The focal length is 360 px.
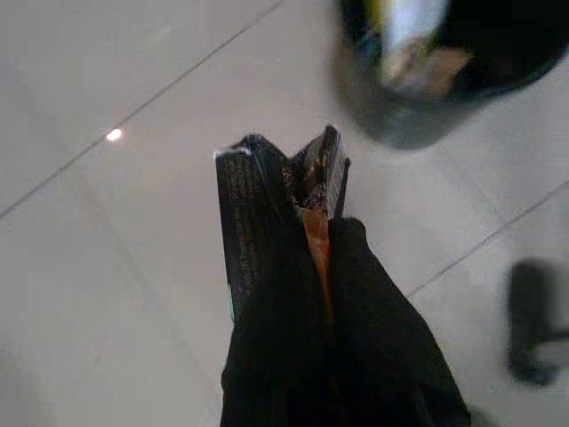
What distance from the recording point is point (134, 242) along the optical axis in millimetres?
655

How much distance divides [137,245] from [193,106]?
27.5 centimetres

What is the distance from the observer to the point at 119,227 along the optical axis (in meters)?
0.662

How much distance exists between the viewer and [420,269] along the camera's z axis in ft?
1.949

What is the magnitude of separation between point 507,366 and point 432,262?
7.72 inches

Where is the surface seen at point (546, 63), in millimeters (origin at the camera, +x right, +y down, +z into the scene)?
(255, -145, 348)

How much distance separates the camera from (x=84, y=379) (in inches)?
25.52

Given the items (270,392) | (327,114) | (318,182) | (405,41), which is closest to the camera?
(270,392)

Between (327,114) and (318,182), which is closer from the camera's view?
(318,182)

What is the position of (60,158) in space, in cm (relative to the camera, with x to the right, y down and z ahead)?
(-43.6, -10.2, 69.2)

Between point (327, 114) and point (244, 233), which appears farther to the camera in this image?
point (327, 114)

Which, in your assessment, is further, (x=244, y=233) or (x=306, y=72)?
(x=306, y=72)

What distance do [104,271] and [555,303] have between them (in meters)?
0.766

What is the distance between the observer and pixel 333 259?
0.078 metres

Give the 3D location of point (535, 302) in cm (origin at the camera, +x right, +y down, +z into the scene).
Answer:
(39.7, 14.4, 56.5)

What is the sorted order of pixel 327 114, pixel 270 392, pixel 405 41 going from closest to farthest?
pixel 270 392 < pixel 405 41 < pixel 327 114

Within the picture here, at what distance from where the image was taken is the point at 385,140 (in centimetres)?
59.6

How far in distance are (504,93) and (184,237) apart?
52.0 centimetres

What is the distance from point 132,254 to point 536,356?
693 mm

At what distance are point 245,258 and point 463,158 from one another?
0.581 meters

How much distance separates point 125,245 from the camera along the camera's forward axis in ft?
2.155

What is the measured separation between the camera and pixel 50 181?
69.0 cm

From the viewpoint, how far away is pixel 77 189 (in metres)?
0.680
